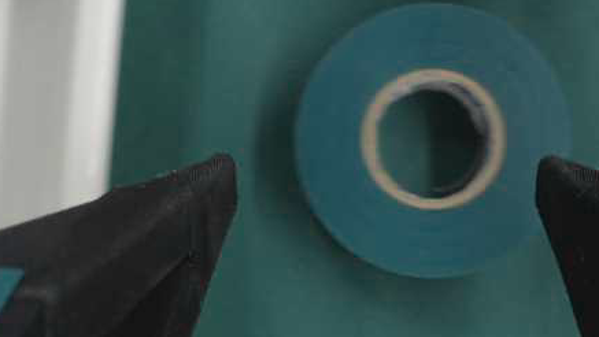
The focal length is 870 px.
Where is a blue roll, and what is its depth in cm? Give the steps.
Pixel: (455, 51)
Opposite edges: (378, 265), (480, 12)
Apparent span = sqrt((480 - 378)**2 + (265 - 12)**2) = 273 px
Actual span ~ 7.2 cm
Depth = focal length * actual span / apparent span = 870 * 7.2 / 273 = 22.9 cm
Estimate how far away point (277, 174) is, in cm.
24.1
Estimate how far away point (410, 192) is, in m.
0.242
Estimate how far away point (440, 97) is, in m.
0.245
